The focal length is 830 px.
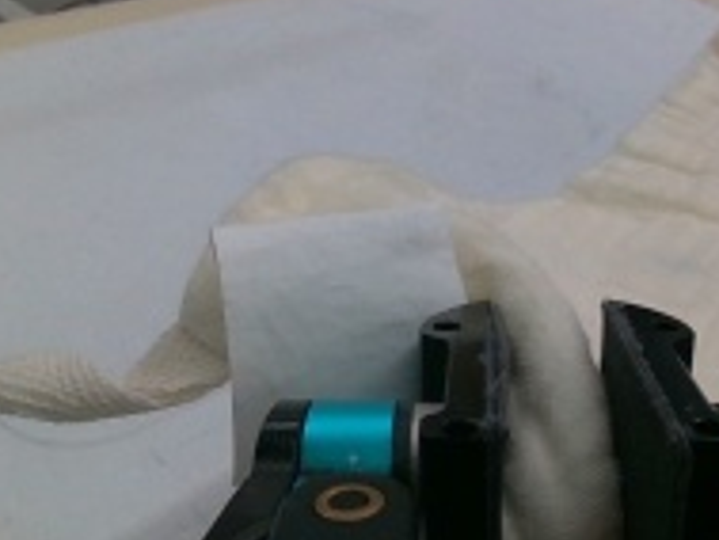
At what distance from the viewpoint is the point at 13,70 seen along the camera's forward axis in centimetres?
38.2

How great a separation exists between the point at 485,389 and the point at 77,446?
16.4cm

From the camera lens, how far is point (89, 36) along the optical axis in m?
0.416

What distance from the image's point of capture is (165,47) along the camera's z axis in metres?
0.408

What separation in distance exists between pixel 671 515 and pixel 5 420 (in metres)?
0.196

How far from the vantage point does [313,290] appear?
4.54 inches

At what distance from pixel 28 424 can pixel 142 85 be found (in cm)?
19.3

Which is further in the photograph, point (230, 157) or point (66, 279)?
point (230, 157)

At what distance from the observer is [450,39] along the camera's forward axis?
44.3cm

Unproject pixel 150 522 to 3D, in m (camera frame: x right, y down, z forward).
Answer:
(-0.049, 0.061, 0.201)

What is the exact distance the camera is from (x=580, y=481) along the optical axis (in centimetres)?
9.1

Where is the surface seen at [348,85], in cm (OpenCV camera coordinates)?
(-0.4, -8.4, 39.2)

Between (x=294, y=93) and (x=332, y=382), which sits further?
(x=294, y=93)

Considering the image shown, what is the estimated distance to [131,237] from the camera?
0.291m

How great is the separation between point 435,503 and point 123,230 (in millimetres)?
238

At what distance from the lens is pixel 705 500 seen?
7.1 cm

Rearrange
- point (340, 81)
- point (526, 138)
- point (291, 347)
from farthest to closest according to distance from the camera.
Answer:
point (340, 81), point (526, 138), point (291, 347)
